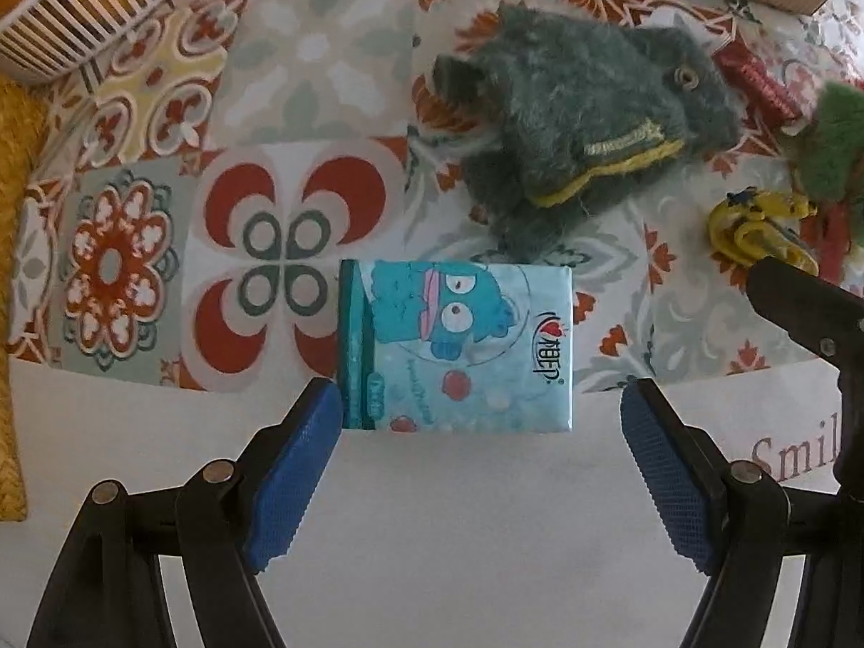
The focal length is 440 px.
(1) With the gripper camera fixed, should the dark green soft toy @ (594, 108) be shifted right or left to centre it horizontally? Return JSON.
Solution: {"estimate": "left"}
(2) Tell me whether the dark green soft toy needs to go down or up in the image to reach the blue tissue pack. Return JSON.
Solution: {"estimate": "down"}
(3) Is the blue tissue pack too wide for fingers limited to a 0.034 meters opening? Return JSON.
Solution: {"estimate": true}
